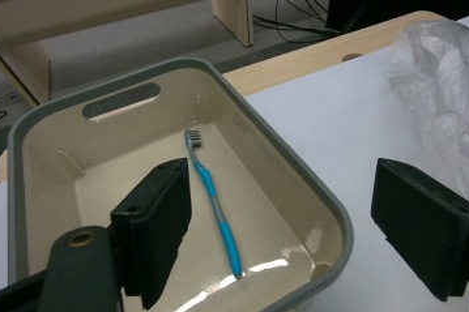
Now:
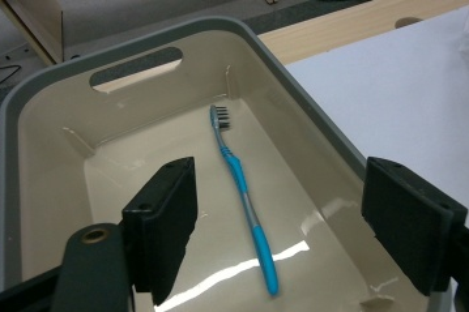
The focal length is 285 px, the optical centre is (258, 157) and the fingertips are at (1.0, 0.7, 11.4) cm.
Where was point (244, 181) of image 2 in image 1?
[213, 188]
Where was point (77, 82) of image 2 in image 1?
[72, 113]
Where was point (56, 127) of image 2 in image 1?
[53, 150]
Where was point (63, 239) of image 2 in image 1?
[49, 243]
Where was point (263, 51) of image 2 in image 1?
[223, 82]
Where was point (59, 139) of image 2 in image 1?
[55, 161]
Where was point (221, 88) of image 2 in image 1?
[194, 115]
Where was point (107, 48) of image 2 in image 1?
[96, 85]
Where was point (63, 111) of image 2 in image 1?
[59, 137]
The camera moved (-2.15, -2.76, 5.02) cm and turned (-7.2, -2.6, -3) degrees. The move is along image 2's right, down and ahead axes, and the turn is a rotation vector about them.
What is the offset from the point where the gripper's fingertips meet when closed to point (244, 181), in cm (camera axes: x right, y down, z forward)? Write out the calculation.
Same point in image 1: (213, 188)
Lens distortion: small
With the camera's turn undone = (213, 188) rotated by (7.2, 2.6, 3) degrees = (226, 150)
Shift in y = 150 − 181 = -31 px
Pixels from centre = 150 − 157 = -7 px
Depth = (focal length × move down − pixels from centre × move ahead) / shift = (285 × (-2.76) − (-7) × 5.02) / (-31) = (-786.6 − (-35.14)) / (-31) = -751.46 / (-31) = 24.2 cm
Right of the camera = (x − centre x) × depth / focal length = (244 − 258) × 24.2 / 285 = -1.2 cm
Down from the camera = (y − centre y) × depth / focal length = (181 − 157) × 24.2 / 285 = 2.0 cm
From the fingertips = (right, down, depth) − fingertips = (-1.2, 2.0, 24.2) − (1.0, 0.7, 11.4) = (-2.2, 1.3, 12.8) cm
Would closing now pinch that exact spot? no
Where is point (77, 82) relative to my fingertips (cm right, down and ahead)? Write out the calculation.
Same point in image 1: (72, 113)
Lens distortion: small
With the camera's turn undone = (72, 113) rotated by (7.2, 2.6, 3) degrees = (88, 68)
Shift in y = 68 − 82 = -14 px
Pixels from centre = 68 − 157 = -89 px
Depth = (focal length × move down − pixels from centre × move ahead) / shift = (285 × (-2.76) − (-89) × 5.02) / (-14) = (-786.6 − (-446.78)) / (-14) = -339.82 / (-14) = 24.3 cm
Right of the camera ≈ -15.6 cm
Down from the camera ≈ -6.4 cm
From the fingertips = (right, down, depth) − fingertips = (-15.6, -6.4, 24.3) − (1.0, 0.7, 11.4) = (-16.6, -7.1, 12.9) cm
Would closing now pinch that exact spot? no
